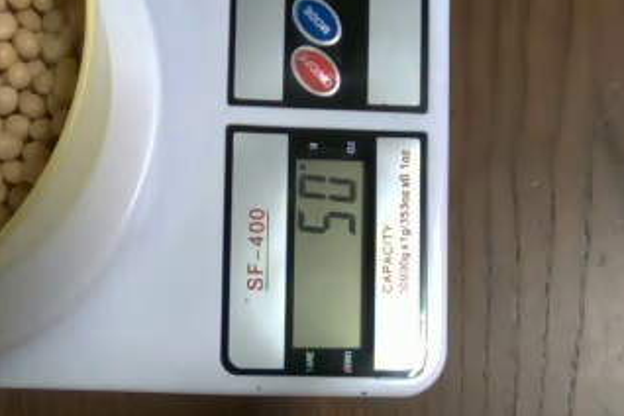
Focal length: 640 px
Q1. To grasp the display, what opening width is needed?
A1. 1.8 centimetres, roughly.

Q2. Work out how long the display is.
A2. around 5.1 centimetres

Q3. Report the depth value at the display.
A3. About 17.6 centimetres from the camera.

